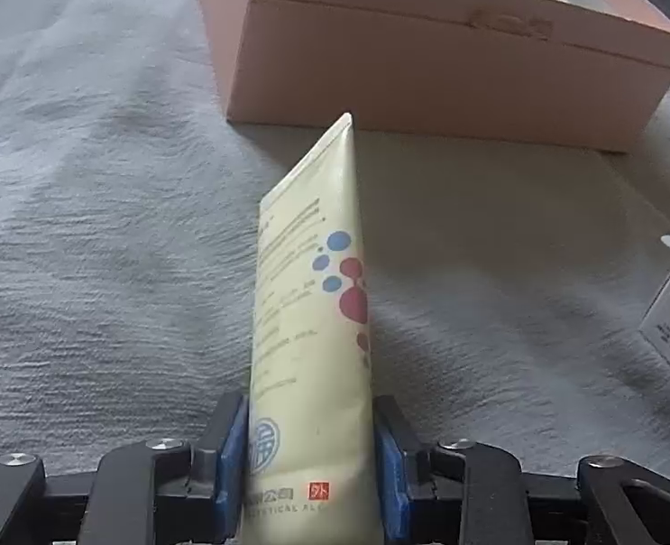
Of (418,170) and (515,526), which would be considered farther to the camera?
(418,170)

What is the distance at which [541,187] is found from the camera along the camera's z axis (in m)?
0.26

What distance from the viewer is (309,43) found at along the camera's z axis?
0.22 m

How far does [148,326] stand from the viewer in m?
0.17

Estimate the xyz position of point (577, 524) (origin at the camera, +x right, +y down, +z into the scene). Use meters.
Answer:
(0.037, 0.038, 0.092)

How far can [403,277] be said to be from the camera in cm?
20.2

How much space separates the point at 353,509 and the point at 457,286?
10.5cm

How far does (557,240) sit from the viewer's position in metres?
0.24

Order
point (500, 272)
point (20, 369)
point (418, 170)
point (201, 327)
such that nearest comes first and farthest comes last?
point (20, 369) < point (201, 327) < point (500, 272) < point (418, 170)

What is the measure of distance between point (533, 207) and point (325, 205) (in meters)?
0.12

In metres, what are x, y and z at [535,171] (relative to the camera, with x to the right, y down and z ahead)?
(0.082, -0.041, 0.267)

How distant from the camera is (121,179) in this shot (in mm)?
203

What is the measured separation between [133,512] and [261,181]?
149mm

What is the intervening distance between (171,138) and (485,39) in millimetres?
120

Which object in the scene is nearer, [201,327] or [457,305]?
[201,327]

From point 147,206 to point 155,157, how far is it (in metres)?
0.02

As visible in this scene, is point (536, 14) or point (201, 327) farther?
point (536, 14)

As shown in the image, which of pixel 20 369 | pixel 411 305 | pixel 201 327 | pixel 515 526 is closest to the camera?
pixel 515 526

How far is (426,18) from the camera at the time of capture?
0.734ft

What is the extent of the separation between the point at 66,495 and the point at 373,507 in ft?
0.18

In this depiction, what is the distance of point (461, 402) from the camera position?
0.570ft

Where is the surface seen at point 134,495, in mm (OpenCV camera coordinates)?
(-27, 30, 85)

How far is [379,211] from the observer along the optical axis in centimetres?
22.2
